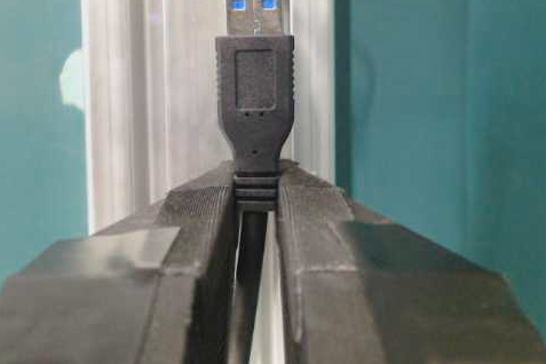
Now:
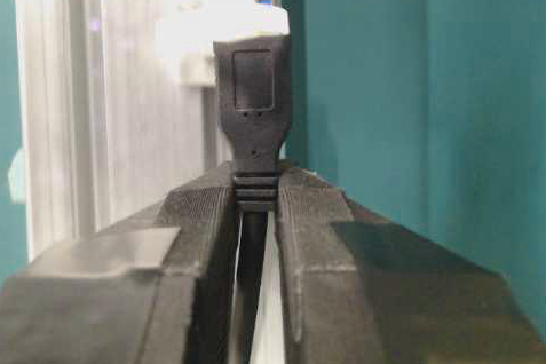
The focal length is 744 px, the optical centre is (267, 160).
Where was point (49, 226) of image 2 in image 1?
[102, 122]
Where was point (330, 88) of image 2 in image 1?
[372, 2]
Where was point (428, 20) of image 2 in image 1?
out of view
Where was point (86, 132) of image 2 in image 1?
[138, 32]
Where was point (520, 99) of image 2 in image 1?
out of view
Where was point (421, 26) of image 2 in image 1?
out of view
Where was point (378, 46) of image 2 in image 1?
out of view
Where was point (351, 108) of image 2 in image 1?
[393, 21]
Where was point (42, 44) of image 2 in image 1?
out of view
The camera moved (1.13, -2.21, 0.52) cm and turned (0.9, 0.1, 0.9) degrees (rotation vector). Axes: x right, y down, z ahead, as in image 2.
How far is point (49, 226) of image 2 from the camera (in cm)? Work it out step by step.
In image 1: (102, 122)
Lens distortion: small
With the camera's turn undone = (102, 122) rotated by (-0.9, -0.1, -0.9) degrees = (100, 136)
Disparity in y = 136 - 226 = -90 px
Pixels from centre = 136 - 160 = -24 px
Depth = (focal length * move down - pixels from centre * move ahead) / disparity = (744 * (-2.21) - (-24) * 0.52) / (-90) = (-1644.24 - (-12.48)) / (-90) = -1631.76 / (-90) = 18.1 cm
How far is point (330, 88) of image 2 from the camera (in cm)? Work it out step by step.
In image 1: (372, 2)
Lens distortion: small
With the camera's turn undone = (372, 2) rotated by (-0.9, -0.1, -0.9) degrees = (368, 13)
Disparity in y = 13 - 88 = -75 px
Pixels from centre = 13 - 160 = -147 px
Depth = (focal length * move down - pixels from centre * move ahead) / disparity = (744 * (-2.21) - (-147) * 0.52) / (-75) = (-1644.24 - (-76.44)) / (-75) = -1567.8 / (-75) = 20.9 cm
